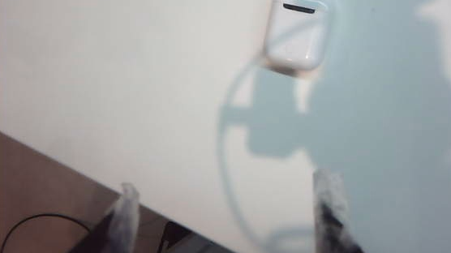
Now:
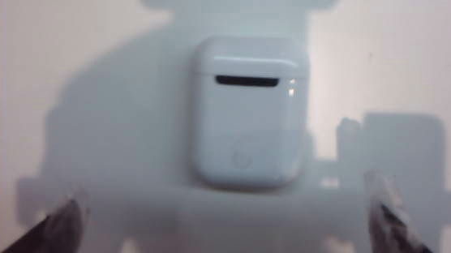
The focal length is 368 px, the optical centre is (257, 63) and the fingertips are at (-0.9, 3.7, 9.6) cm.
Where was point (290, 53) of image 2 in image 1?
out of view
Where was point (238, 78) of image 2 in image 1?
[294, 6]
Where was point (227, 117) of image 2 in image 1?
[285, 26]
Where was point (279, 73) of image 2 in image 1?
[316, 7]
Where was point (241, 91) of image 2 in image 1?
[295, 13]
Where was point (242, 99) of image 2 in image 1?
[295, 17]
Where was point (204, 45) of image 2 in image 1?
out of view
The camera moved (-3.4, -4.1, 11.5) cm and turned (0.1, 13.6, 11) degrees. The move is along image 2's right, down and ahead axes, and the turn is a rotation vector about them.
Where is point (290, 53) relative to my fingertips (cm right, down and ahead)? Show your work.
Same point in image 1: out of view, so can't triangulate
Depth by eye ≈ 12.9 cm
Right of the camera = (x - centre x) · depth / focal length = (290 - 257) · 12.9 / 368 = 1.2 cm
Down from the camera = (y - centre y) · depth / focal length = (53 - 63) · 12.9 / 368 = -0.4 cm
From the fingertips = (right, down, depth) - fingertips = (1.2, -0.4, 12.9) - (-0.9, 3.7, 9.6) = (2.1, -4.1, 3.3) cm
Between the fingers? no
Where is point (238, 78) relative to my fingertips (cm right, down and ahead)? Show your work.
Same point in image 1: (294, 6)
Lens distortion: small
Without the rotation = (294, 6) rotated by (-0.1, -13.6, -11) degrees = (195, 9)
Parallax in y = 9 - 78 = -69 px
Pixels from centre = 9 - 63 = -54 px
Depth = (focal length · move down - pixels from centre · move ahead) / parallax = (368 · (-4.1) - (-54) · 11.5) / (-69) = (-1508.8 - (-621)) / (-69) = -887.8 / (-69) = 12.9 cm
Right of the camera = (x - centre x) · depth / focal length = (238 - 257) · 12.9 / 368 = -0.7 cm
Down from the camera = (y - centre y) · depth / focal length = (78 - 63) · 12.9 / 368 = 0.5 cm
From the fingertips = (right, down, depth) - fingertips = (-0.7, 0.5, 12.9) - (-0.9, 3.7, 9.6) = (0.2, -3.2, 3.3) cm
Between the fingers? no
